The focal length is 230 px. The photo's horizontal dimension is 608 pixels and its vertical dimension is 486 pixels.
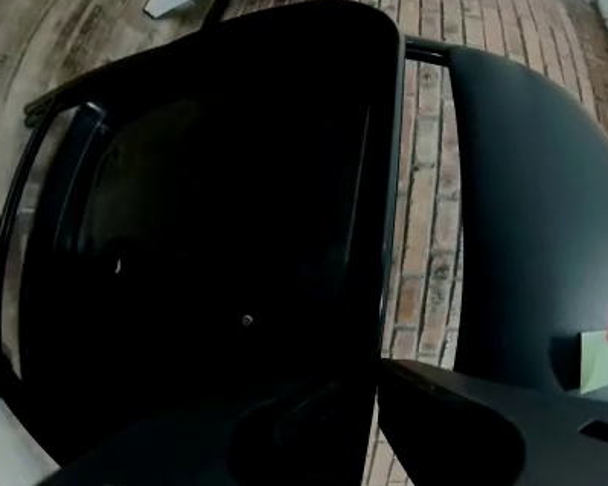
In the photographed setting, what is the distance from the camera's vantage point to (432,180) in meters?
0.410

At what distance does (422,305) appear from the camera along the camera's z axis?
422 mm

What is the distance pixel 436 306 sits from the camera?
1.352ft

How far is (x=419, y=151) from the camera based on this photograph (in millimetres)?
417

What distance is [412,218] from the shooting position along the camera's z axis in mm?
426

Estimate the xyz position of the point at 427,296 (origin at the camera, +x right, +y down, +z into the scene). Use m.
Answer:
(0.249, 0.112, 0.418)

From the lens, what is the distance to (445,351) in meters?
0.405

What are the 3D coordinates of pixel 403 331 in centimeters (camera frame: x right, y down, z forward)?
(20.3, 19.2, 43.8)

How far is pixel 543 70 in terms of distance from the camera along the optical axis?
0.951 ft

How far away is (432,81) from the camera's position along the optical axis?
0.400 metres

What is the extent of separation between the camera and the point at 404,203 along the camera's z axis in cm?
43.0

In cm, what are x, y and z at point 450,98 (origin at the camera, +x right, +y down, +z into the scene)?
(29.9, -32.7, 38.7)
